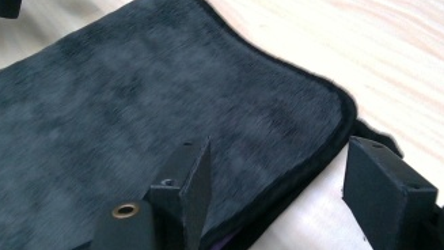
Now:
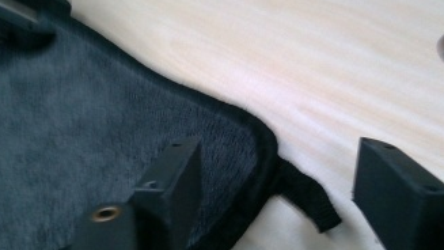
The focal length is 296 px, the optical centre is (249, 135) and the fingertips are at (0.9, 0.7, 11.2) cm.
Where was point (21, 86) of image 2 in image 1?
[152, 44]
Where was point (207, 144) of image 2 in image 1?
[305, 102]
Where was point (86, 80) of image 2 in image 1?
[203, 45]
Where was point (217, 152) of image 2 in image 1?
[313, 107]
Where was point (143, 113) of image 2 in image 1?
[253, 74]
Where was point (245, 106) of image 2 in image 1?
[331, 80]
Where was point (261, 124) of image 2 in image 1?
[343, 93]
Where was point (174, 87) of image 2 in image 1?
[275, 59]
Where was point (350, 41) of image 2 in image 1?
[406, 40]
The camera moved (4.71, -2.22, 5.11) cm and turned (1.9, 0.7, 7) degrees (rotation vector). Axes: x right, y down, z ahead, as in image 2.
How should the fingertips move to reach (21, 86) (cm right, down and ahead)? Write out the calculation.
Same point in image 1: (152, 44)
Lens distortion: small
With the camera's turn undone = (152, 44) rotated by (-1.9, -0.7, -7) degrees = (139, 67)
Parallax in x = 139 - 21 = 118 px
Pixels from centre = 139 - 249 = -110 px
Depth = (focal length * move right - pixels from centre * move ahead) / parallax = (296 * 4.71 - (-110) * 5.11) / 118 = (1394.16 - (-562.1)) / 118 = 1956.26 / 118 = 16.6 cm
Right of the camera: about -13.0 cm
Down from the camera: about -2.8 cm
From the fingertips = (right, down, depth) - fingertips = (-13.0, -2.8, 16.6) - (0.9, 0.7, 11.2) = (-13.9, -3.5, 5.4) cm
Between the fingers? no
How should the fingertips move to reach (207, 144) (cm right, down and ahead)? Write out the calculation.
Same point in image 1: (305, 102)
Lens distortion: small
With the camera's turn undone = (305, 102) rotated by (-1.9, -0.7, -7) degrees = (297, 106)
Parallax in x = 297 - 207 = 90 px
Pixels from centre = 297 - 249 = 48 px
Depth = (focal length * move right - pixels from centre * move ahead) / parallax = (296 * 4.71 - 48 * 5.11) / 90 = (1394.16 - 245.28) / 90 = 1148.88 / 90 = 12.8 cm
Right of the camera = (x - centre x) * depth / focal length = (207 - 249) * 12.8 / 296 = -1.8 cm
Down from the camera = (y - centre y) * depth / focal length = (144 - 135) * 12.8 / 296 = 0.4 cm
From the fingertips = (right, down, depth) - fingertips = (-1.8, 0.4, 12.8) - (0.9, 0.7, 11.2) = (-2.7, -0.3, 1.6) cm
Between the fingers? maybe
